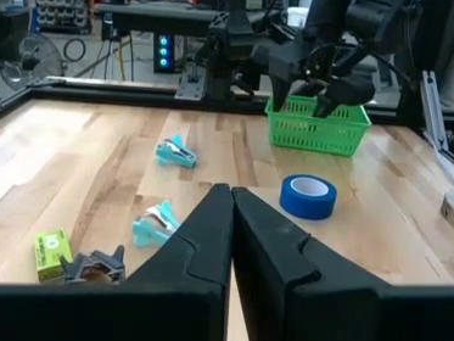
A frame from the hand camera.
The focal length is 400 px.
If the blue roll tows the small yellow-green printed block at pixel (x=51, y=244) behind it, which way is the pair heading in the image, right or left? Right.
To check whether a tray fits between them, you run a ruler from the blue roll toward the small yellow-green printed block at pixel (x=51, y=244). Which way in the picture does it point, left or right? Left.
